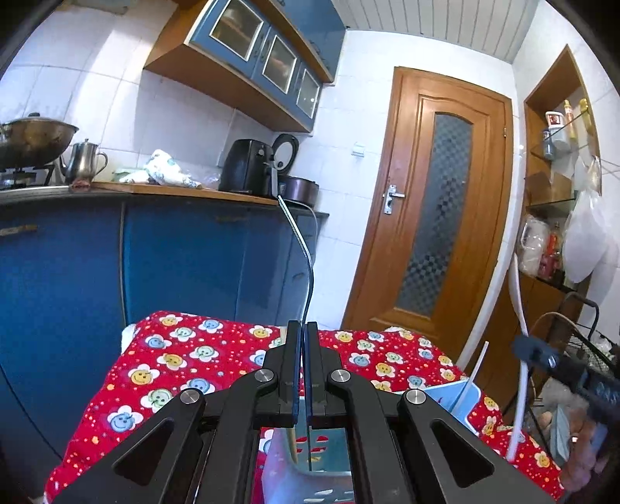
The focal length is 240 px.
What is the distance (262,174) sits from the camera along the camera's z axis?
3.504 feet

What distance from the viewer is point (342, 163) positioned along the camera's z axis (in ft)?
4.63

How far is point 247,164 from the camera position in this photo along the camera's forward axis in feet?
3.29

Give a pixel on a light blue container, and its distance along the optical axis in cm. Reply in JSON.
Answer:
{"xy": [463, 399], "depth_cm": 16.9}

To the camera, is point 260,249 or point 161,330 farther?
point 260,249

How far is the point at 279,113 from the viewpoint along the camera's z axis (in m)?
1.14

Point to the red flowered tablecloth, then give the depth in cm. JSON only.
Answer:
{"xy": [186, 361], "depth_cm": 27.7}

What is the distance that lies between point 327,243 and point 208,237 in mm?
977

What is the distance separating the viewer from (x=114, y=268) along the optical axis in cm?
39.6

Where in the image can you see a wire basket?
(581, 349)

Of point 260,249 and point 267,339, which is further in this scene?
point 260,249

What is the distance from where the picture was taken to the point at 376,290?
1.43 m

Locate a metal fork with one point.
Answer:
[311,279]

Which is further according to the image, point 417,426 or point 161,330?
point 161,330

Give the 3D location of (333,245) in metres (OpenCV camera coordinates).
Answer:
(0.185, -0.130, 1.518)

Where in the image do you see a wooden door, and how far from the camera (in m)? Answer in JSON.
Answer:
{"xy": [434, 209], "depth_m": 1.232}

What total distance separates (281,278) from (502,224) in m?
1.36

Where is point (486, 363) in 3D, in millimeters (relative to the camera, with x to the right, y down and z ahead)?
(1006, 538, 957)

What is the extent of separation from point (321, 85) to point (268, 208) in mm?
1151

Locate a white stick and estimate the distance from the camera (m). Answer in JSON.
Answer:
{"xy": [475, 372], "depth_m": 0.171}

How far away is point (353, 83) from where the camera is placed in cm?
127.0

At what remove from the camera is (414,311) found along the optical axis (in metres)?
1.38

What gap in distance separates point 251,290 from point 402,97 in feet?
4.81
